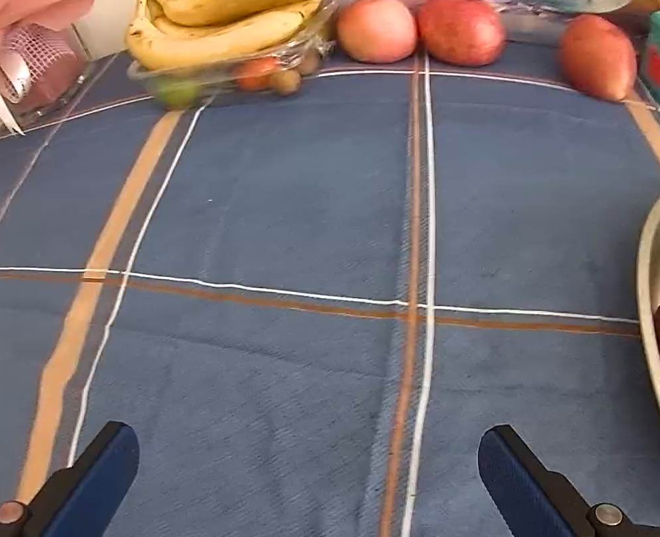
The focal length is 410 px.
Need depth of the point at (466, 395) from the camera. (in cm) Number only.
18.8
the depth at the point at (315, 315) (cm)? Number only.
22.3
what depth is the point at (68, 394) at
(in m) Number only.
0.217
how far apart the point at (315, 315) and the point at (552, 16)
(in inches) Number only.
15.1
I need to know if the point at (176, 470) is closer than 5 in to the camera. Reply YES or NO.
NO
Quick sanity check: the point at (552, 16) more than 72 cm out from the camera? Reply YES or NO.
NO
